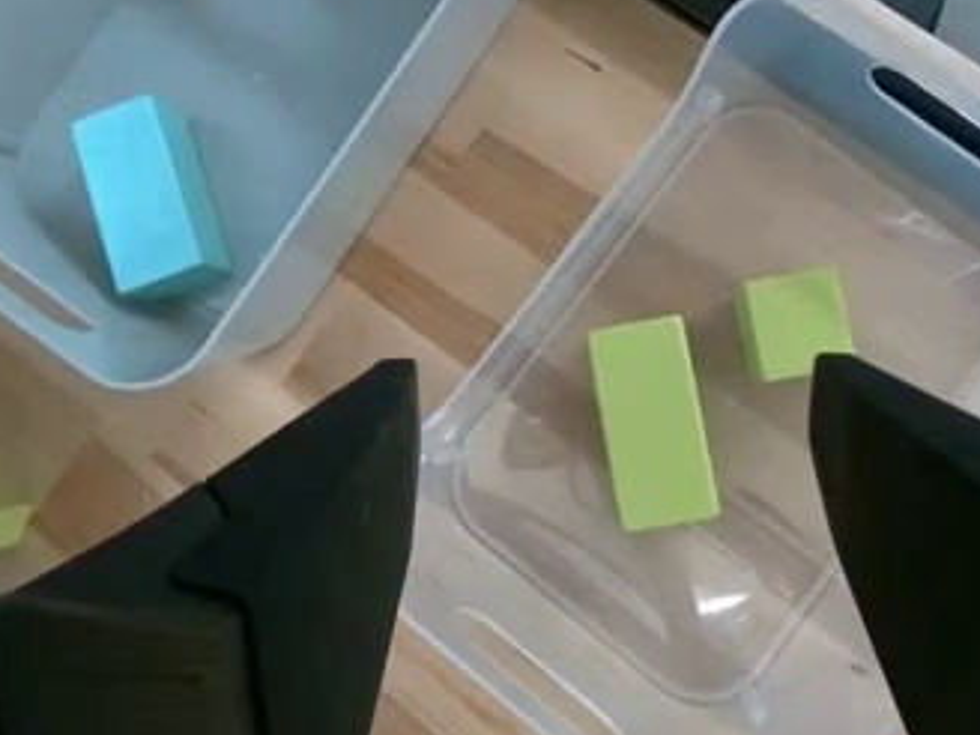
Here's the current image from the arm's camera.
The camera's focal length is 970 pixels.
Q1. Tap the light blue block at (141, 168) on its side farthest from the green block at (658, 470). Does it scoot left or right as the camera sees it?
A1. Right.

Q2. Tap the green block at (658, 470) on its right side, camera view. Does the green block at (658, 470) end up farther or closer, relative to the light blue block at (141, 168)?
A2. Closer.

